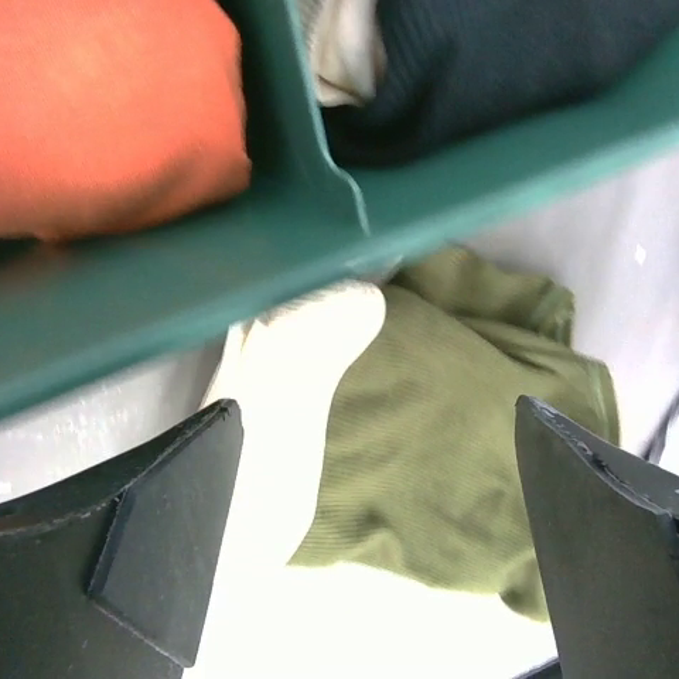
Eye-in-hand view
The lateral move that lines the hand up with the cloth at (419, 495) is 2.0 centimeters right.
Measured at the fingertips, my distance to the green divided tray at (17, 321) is 8.7 centimeters.
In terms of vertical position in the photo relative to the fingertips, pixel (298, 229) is further up.
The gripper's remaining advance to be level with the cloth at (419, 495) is 2.5 centimeters.
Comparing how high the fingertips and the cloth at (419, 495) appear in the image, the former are higher.
